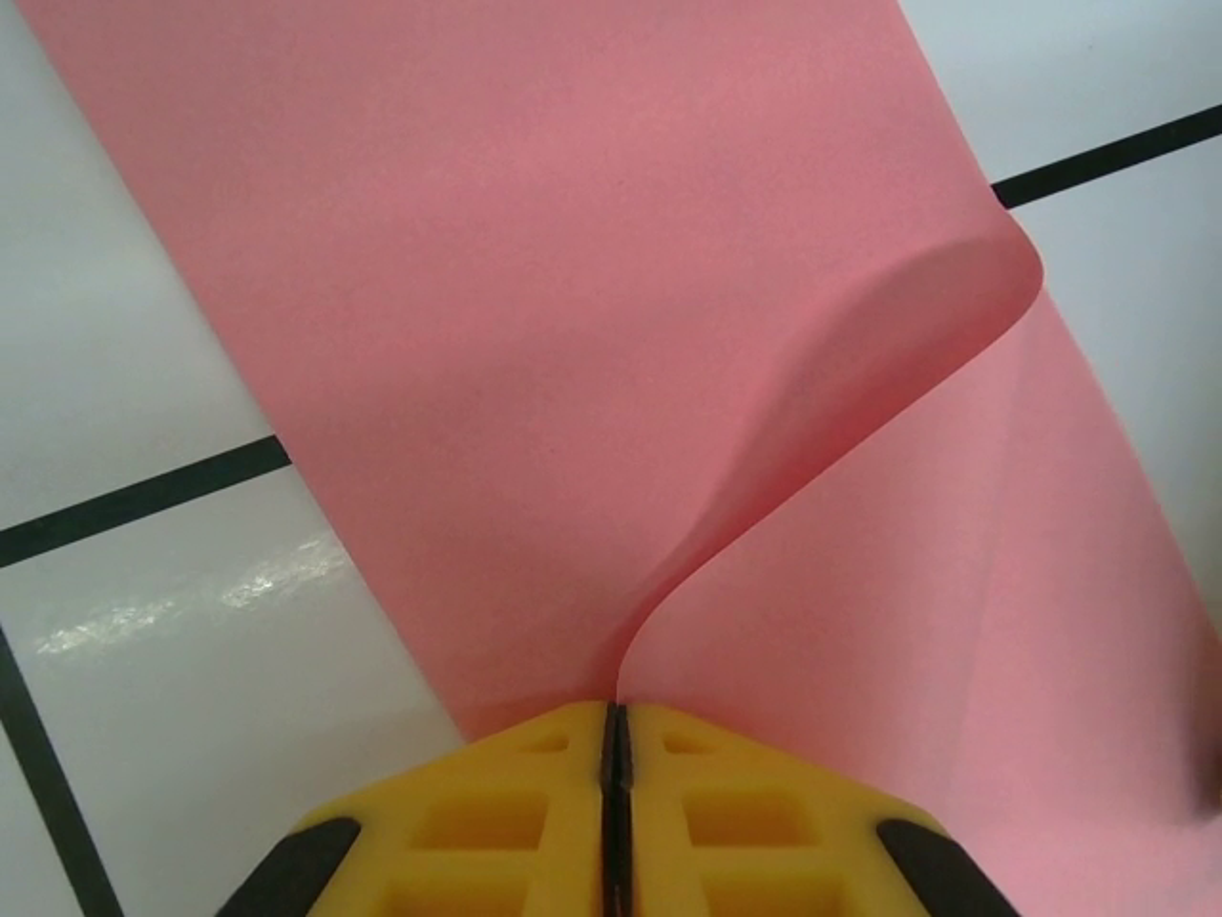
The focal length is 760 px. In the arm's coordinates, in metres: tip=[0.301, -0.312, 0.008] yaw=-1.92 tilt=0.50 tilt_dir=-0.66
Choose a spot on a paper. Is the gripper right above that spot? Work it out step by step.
Paper: at (613, 306)
Where the gripper would land: (617, 734)
Gap right in the picture ≈ 0.000 m
Gap up in the picture ≈ 0.053 m
Picture right, in the arm's axes = (cos(yaw), sin(yaw)) = (cos(-1.92), sin(-1.92)) = (-0.342, -0.940)
Picture up, in the arm's axes = (-sin(yaw), cos(yaw)) = (0.940, -0.342)
Move = gap right * picture right + gap up * picture up = 0.000 * (-0.342, -0.940) + 0.053 * (0.940, -0.342) = (0.050, -0.018) m
New position = tip + move = (0.301, -0.312) + (0.050, -0.018) = (0.351, -0.330) m
Distance to move = sqrt(0.050^2 + (-0.018)^2) = 0.053 m
Lined up (within 0.02 m)? 0.053 >= 0.02, so no
